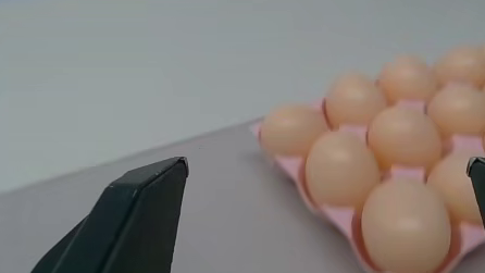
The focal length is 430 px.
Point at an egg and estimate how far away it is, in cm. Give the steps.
Position in the image: (407, 227)
Endpoints: (361, 227), (450, 227)
Apparent size = 450 − 361 = 89 px
Real size ≈ 4.0 cm
Distance from the camera = focal length × real size ÷ apparent size = 430 × 4.0 ÷ 89 = 19.3 cm
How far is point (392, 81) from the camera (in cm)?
28.6
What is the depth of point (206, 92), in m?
0.340
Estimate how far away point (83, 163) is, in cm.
27.2
